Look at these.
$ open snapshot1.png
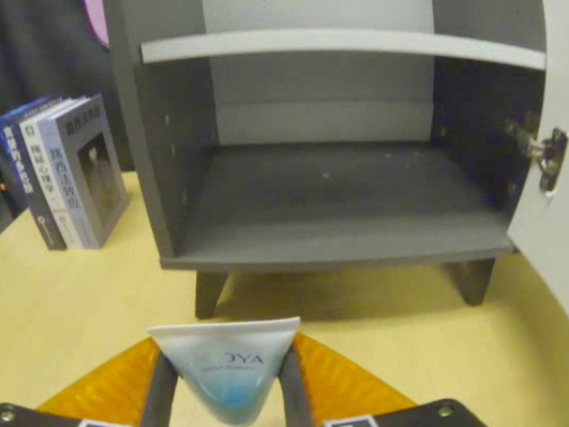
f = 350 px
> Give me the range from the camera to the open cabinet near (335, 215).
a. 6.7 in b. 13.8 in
b
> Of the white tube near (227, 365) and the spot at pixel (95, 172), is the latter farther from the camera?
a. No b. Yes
b
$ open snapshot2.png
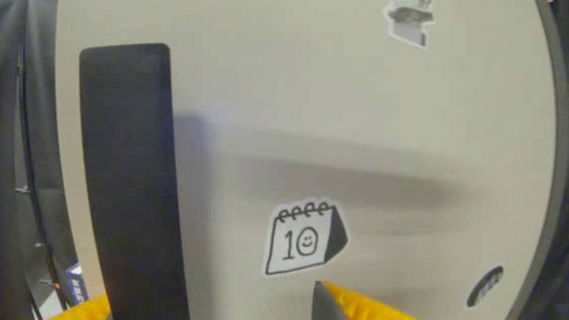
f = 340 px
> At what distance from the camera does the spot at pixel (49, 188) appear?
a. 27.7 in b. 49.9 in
a
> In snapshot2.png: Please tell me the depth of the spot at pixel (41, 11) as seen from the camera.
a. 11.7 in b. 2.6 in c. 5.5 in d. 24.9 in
d
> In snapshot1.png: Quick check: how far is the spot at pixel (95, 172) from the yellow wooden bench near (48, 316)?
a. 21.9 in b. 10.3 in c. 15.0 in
b
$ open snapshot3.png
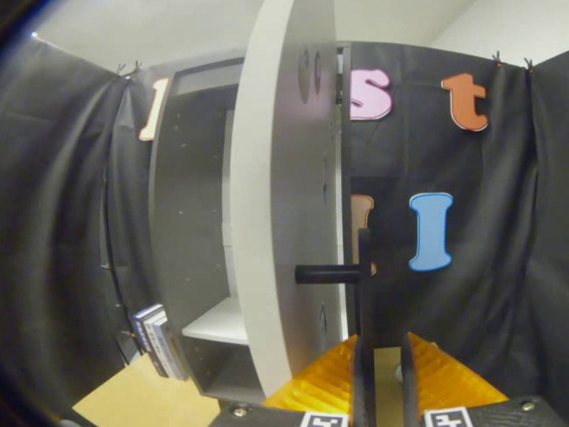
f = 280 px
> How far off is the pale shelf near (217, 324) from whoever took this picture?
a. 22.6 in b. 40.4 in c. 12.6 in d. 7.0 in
a
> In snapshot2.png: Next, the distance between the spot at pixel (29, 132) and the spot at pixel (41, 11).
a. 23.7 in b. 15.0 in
b
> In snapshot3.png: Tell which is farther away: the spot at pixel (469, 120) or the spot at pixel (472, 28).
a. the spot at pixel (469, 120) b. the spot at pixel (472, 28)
b
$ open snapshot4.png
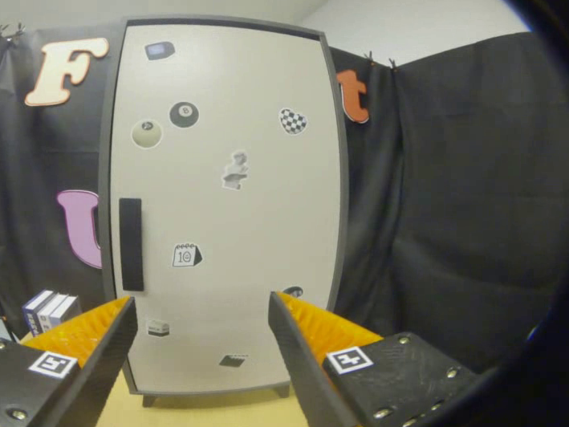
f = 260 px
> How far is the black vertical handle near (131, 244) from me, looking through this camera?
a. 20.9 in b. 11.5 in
b
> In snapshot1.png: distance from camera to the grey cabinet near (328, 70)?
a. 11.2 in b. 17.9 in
b
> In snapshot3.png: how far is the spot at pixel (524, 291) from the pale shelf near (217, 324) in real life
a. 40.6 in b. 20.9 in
a
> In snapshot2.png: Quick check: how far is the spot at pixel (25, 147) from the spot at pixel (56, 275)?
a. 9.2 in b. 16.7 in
b
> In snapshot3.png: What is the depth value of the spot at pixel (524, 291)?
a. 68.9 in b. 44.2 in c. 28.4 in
c
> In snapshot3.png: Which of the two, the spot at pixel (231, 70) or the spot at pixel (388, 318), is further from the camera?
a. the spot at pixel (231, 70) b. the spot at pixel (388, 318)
b
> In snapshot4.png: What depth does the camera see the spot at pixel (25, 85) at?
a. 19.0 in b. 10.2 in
a
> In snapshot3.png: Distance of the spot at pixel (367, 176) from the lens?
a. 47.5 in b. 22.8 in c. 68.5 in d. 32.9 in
d
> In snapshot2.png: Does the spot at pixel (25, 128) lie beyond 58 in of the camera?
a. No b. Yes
a
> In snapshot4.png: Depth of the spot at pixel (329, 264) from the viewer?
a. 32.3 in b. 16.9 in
b
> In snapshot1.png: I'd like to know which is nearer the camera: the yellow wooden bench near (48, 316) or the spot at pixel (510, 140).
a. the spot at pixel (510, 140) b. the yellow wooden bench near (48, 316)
a
